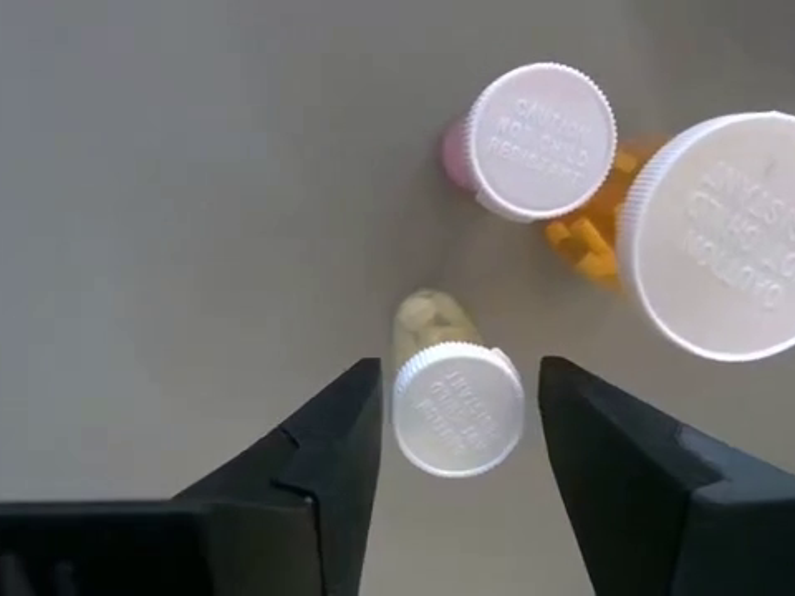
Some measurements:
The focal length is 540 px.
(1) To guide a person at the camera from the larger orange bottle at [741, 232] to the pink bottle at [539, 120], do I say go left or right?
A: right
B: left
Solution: B
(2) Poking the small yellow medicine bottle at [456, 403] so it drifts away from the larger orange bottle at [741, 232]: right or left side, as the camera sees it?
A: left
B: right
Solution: B
